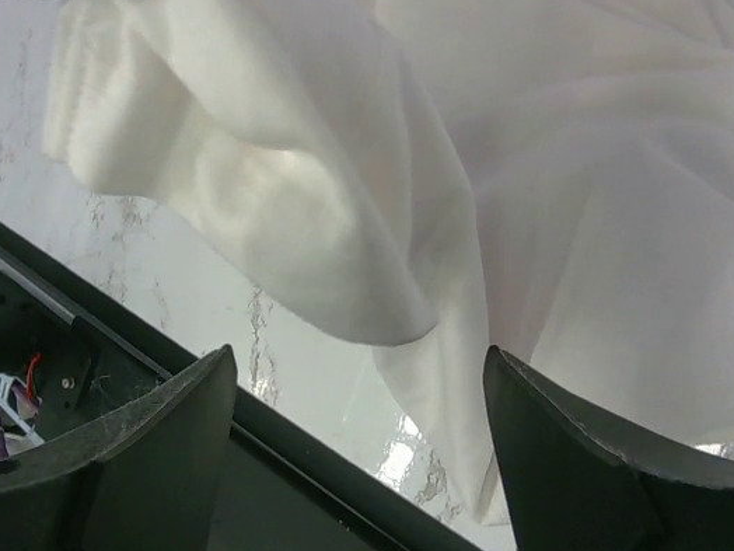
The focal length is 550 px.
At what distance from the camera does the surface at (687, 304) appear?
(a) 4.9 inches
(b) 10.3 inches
(b) 10.3 inches
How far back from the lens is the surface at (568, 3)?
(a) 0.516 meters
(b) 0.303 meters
(b) 0.303 meters
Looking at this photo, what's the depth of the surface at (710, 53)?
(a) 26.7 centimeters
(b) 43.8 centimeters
(a) 26.7 centimeters
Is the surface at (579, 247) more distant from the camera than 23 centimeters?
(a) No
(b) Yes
(b) Yes
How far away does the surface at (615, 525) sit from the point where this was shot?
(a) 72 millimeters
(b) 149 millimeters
(a) 72 millimeters
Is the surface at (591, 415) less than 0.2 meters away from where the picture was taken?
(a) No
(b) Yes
(b) Yes
